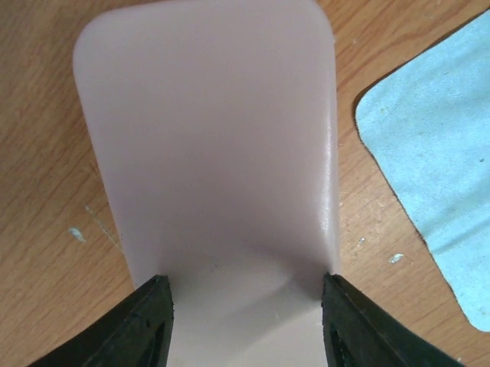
To center the light blue cloth near (423, 118) on the tool axis, the gripper moves 6.4 centimeters to the right and 4.8 centimeters up.
